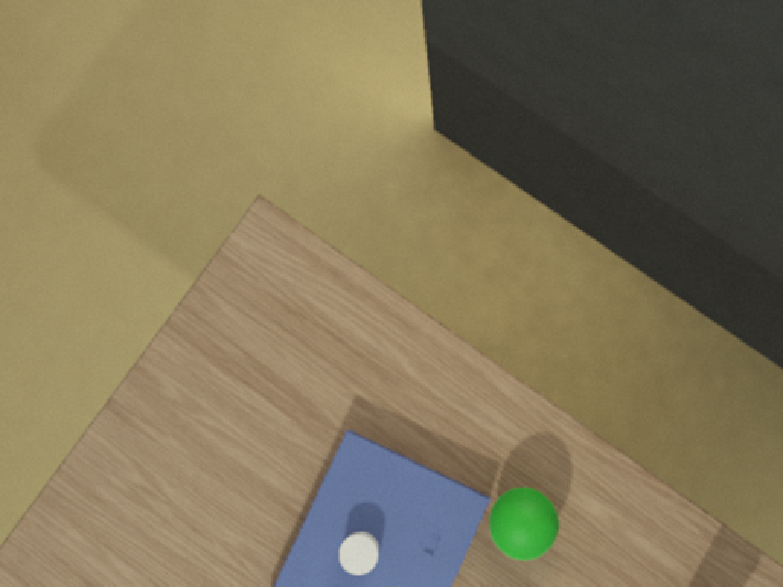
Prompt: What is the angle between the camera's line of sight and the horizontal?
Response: 84 deg.

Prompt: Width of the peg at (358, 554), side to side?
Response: 36 millimeters.

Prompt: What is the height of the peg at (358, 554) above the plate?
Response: 27 millimeters.

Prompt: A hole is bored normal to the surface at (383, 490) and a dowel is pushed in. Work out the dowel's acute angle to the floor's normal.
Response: 0 deg.

